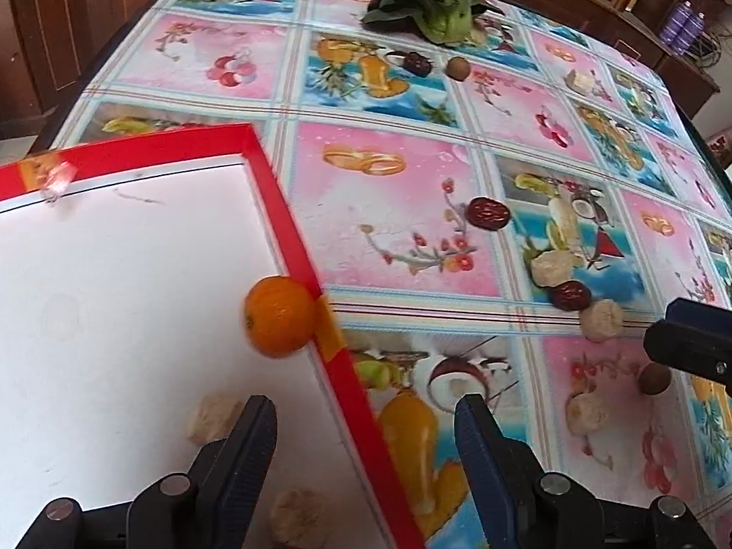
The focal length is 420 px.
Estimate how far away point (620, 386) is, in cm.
22.3
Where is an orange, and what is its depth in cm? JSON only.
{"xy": [278, 306], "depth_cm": 16.2}
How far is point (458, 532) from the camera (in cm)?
16.4
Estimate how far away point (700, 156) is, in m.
0.473
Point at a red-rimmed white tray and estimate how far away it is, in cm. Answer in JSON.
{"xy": [35, 351], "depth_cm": 14.2}
